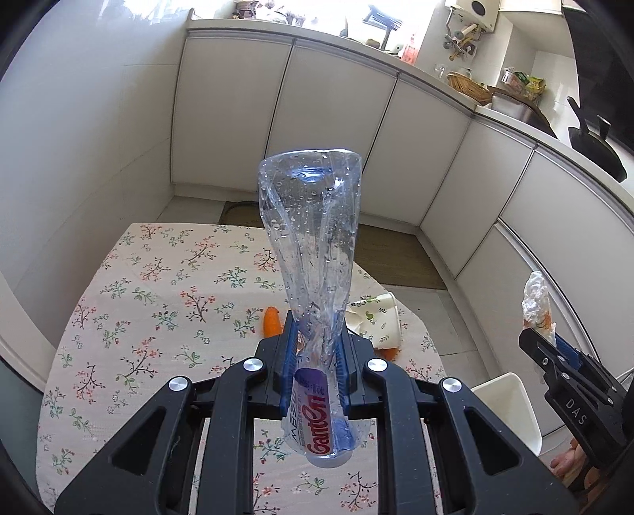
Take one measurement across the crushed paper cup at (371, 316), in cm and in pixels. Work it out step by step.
Actual size ~ 8.0 cm
Endpoints: (368, 296), (377, 350)
Apparent size = sqrt((377 - 368)**2 + (350 - 296)**2) = 55 px
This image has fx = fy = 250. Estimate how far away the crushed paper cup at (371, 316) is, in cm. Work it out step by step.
Distance = focal length * actual size / apparent size = 250 * 8.0 / 55 = 36.4 cm
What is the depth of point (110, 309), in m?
0.258
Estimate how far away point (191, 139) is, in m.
0.777
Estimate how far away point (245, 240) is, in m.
0.445
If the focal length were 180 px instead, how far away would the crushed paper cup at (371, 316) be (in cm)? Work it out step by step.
Distance = focal length * actual size / apparent size = 180 * 8.0 / 55 = 26.2 cm
